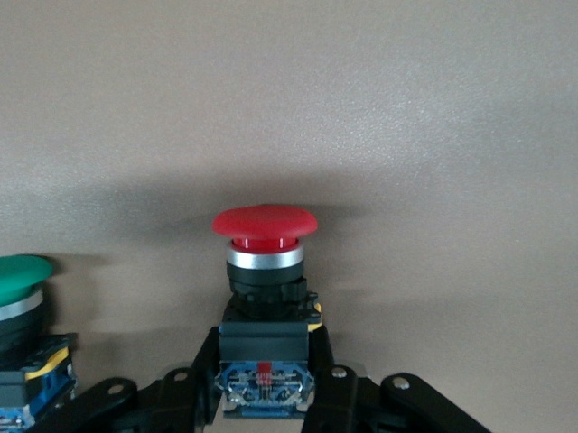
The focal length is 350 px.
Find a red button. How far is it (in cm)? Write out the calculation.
Location: (264, 229)
Opposite edges: (213, 229), (315, 229)
Apparent size = 315 - 213 = 102 px
True size ≈ 4.0 cm
Distance from the camera = focal length · true size / apparent size = 350 · 4.0 / 102 = 13.7 cm
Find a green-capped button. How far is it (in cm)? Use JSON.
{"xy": [21, 271], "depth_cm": 14.6}
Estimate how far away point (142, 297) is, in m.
0.159
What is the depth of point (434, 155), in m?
0.144
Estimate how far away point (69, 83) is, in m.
0.147
